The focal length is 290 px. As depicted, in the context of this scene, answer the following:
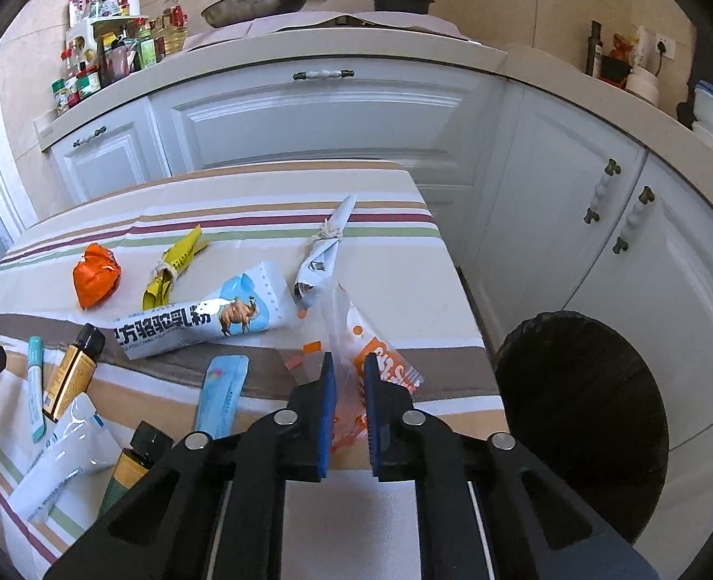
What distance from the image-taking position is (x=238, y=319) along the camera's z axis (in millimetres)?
138

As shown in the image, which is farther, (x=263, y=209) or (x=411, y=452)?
(x=263, y=209)

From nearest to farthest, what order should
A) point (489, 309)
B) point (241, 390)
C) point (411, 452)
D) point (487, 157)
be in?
point (411, 452) < point (241, 390) < point (487, 157) < point (489, 309)

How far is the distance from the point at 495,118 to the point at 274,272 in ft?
2.224

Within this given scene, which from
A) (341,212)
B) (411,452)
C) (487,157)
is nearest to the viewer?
(411,452)

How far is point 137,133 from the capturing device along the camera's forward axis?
0.449m

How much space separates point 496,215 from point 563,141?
0.981ft

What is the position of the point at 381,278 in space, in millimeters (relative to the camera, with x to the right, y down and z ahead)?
(16, -8, 182)

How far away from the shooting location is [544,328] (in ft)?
0.792

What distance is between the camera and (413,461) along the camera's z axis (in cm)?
6.5

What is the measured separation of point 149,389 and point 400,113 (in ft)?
2.122

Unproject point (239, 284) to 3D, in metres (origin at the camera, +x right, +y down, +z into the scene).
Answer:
(-0.062, -0.003, 0.146)

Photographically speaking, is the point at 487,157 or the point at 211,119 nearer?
the point at 211,119

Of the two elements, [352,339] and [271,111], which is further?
[271,111]

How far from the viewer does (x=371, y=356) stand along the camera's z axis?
11.4cm

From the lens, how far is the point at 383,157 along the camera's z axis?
2.059 feet

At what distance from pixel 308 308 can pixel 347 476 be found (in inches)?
3.48

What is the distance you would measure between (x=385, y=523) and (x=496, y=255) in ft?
2.376

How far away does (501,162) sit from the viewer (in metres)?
0.592

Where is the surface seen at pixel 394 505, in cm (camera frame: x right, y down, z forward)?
(1.6, 8.9, 9.5)

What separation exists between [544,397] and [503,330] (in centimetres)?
42.9

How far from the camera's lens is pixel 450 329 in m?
0.156

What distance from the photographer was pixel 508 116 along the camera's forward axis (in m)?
0.516
